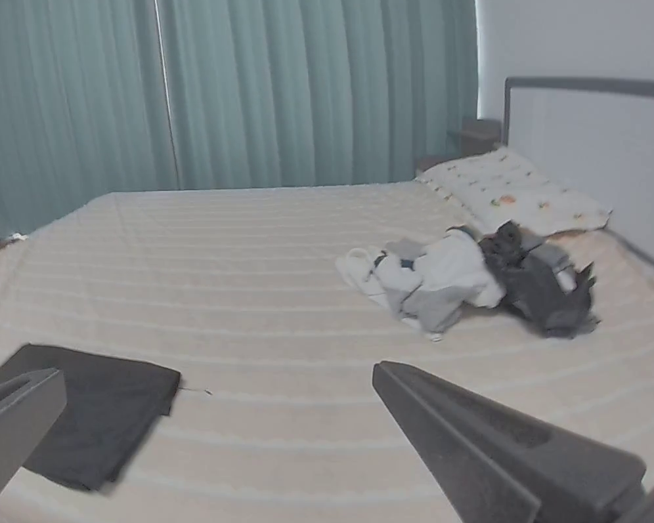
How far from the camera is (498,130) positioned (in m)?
1.568

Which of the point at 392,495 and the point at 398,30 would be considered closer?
the point at 392,495

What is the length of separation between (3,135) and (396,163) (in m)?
2.558

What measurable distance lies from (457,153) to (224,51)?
1.403 meters

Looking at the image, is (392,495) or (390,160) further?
(390,160)

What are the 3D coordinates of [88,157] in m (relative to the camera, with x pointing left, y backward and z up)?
(1.409, -1.636, 0.612)

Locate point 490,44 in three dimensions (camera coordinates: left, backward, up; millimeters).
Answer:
(-909, -1532, 1026)

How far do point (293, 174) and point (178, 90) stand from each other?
799 millimetres

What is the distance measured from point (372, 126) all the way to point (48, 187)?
81.44 inches

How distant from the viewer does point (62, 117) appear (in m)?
1.503

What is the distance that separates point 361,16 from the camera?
5.067 feet

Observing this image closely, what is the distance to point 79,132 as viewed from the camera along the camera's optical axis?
1.565 meters

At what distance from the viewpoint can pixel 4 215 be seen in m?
1.701

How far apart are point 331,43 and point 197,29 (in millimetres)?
729

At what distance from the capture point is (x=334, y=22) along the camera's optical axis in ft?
5.061

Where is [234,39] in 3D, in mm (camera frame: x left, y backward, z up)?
(422, -1510, 1162)

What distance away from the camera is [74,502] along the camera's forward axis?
245mm

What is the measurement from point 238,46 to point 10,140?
5.520 feet

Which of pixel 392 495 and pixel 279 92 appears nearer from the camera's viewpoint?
pixel 392 495

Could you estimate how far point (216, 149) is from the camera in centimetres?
172.8

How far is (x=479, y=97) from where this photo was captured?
1.730 m
